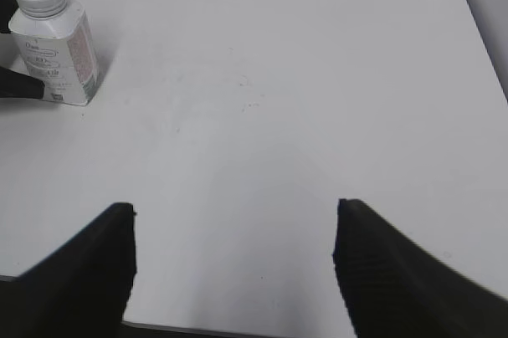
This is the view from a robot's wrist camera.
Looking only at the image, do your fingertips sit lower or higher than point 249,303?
In the image, the fingertips appear higher than point 249,303.
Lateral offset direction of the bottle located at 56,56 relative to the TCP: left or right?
I'd say left.
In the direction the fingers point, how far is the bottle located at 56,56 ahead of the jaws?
Estimated 29.1 cm.
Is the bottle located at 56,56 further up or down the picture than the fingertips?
The bottle located at 56,56 is further up in the picture.
